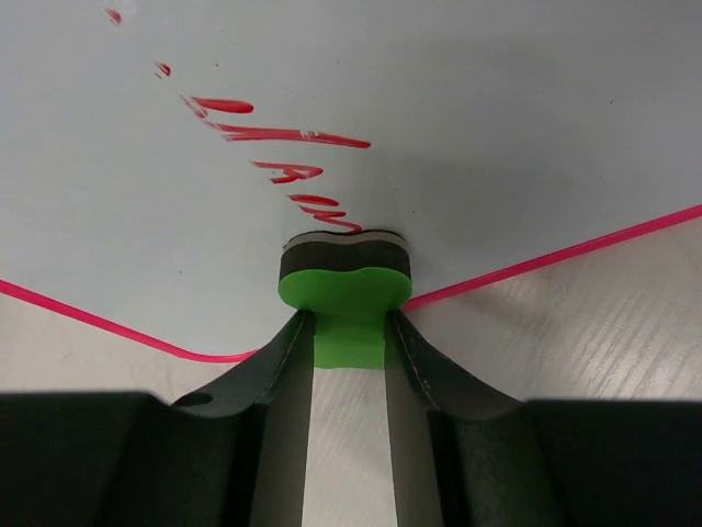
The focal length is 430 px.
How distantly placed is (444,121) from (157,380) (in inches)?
8.14

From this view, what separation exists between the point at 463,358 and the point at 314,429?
0.252ft

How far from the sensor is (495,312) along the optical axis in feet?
0.550

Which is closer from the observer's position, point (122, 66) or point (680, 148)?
point (122, 66)

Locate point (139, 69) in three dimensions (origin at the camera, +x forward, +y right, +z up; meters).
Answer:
(0.094, -0.047, 0.044)

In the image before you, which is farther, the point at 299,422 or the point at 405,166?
the point at 405,166

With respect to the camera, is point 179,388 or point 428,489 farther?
point 179,388

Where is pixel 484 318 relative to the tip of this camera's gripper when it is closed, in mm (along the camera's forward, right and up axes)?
(20, 54, -2)

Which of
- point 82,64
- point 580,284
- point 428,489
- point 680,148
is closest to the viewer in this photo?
point 428,489

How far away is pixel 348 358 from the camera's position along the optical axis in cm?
17.0

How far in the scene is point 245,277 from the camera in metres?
0.157

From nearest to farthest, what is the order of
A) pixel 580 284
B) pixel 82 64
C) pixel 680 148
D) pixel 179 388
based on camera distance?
pixel 82 64
pixel 680 148
pixel 580 284
pixel 179 388

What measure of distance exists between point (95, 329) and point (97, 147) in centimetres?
19.1

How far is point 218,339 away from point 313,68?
125 mm

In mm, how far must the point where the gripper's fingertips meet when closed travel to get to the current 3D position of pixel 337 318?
5

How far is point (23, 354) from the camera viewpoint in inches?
11.34

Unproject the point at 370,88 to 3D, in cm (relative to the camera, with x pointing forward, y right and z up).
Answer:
(10.4, 0.4, 4.4)

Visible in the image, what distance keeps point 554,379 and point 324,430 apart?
0.100m

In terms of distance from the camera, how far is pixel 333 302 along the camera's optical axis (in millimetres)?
145

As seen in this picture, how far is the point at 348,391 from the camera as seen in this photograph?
0.625 feet

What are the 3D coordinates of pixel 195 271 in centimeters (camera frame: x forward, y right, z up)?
(14.8, -5.4, -0.1)

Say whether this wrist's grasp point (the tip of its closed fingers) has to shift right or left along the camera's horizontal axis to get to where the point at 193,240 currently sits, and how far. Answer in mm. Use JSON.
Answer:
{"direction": "left", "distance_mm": 50}

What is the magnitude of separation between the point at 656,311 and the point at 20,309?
365 millimetres

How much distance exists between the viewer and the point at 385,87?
0.104m

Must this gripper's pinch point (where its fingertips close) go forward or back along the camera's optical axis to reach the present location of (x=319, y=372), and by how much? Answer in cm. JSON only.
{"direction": "forward", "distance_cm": 4.7}

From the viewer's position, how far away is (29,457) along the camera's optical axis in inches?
1.26

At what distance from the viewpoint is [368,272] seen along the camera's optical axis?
13.7 cm
